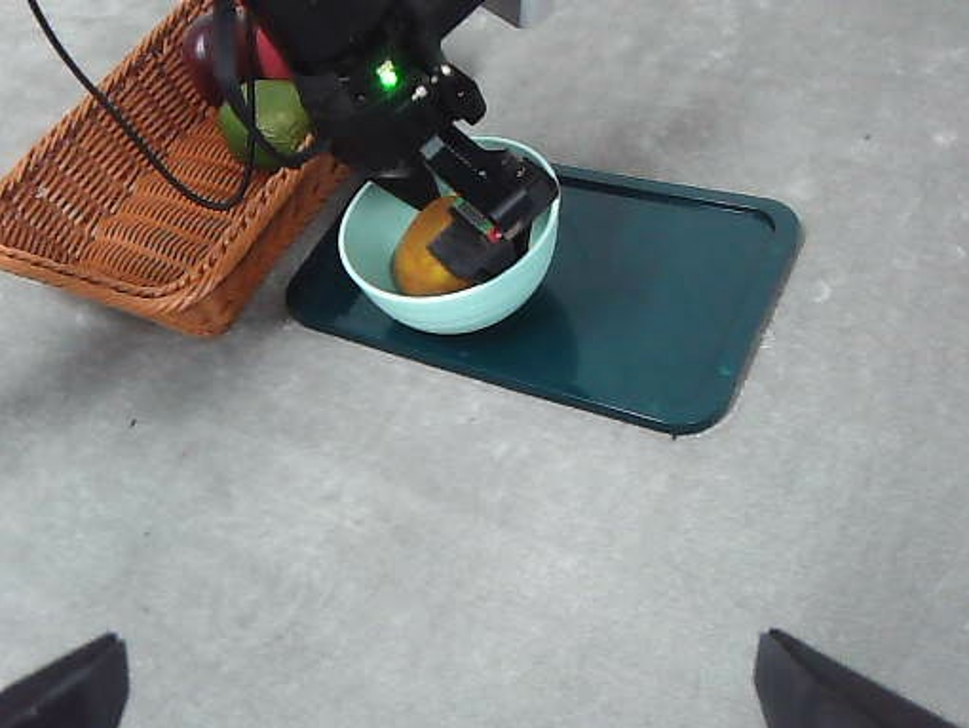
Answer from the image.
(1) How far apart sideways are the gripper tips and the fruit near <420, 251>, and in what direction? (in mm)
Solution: 11 mm to the left.
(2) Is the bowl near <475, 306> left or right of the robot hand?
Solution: Right.
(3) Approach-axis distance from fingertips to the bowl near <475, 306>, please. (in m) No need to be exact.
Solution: 0.32 m.
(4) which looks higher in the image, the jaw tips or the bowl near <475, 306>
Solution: The bowl near <475, 306>.
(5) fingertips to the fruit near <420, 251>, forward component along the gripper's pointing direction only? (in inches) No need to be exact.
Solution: 14 in.
